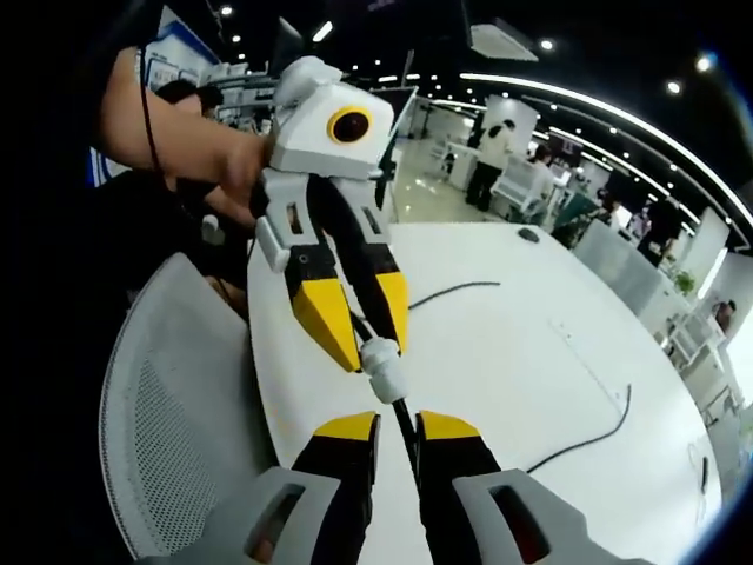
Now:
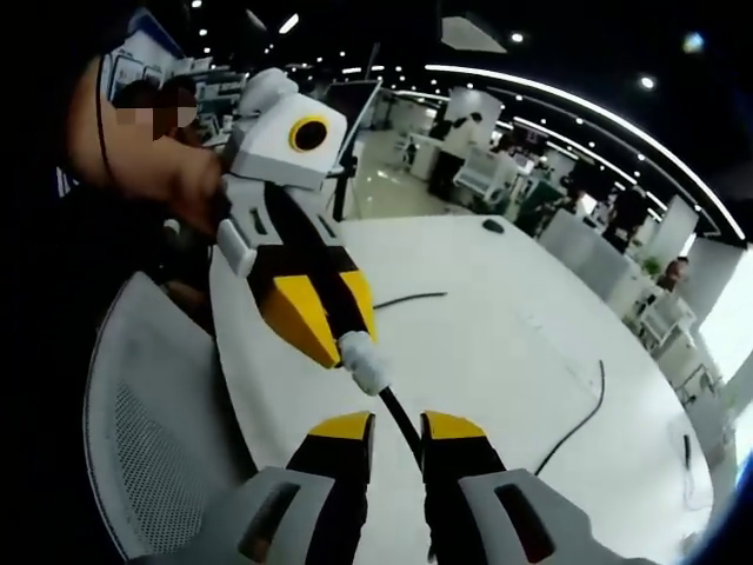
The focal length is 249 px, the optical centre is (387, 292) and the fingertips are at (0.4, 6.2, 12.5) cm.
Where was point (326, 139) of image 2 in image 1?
[369, 130]
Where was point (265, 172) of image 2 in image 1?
[305, 165]
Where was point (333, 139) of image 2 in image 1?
[377, 129]
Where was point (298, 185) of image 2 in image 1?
[343, 176]
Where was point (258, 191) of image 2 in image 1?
[299, 184]
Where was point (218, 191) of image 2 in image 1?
[258, 184]
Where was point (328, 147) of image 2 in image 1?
[372, 138]
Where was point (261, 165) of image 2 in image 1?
[300, 159]
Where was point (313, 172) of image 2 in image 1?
[357, 163]
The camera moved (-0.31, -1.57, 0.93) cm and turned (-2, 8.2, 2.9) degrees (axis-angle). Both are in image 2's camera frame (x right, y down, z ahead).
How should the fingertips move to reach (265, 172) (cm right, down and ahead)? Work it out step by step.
Same point in image 1: (305, 165)
Lens distortion: too large to triangulate
Estimated depth ≈ 14.1 cm
Right of the camera ≈ -8.4 cm
Down from the camera ≈ -8.2 cm
From the fingertips = (right, down, depth) − fingertips = (-8.4, -8.2, 14.1) − (0.4, 6.2, 12.5) = (-8.8, -14.4, 1.6) cm
Would the fingertips close on that exact spot? no
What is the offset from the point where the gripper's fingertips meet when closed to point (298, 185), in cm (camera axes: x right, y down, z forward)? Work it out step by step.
Same point in image 1: (343, 176)
Lens distortion: too large to triangulate
Estimated depth ≈ 16.7 cm
Right of the camera ≈ -6.8 cm
Down from the camera ≈ -8.1 cm
From the fingertips = (right, down, depth) − fingertips = (-6.8, -8.1, 16.7) − (0.4, 6.2, 12.5) = (-7.2, -14.3, 4.2) cm
Would the fingertips close on that exact spot? no
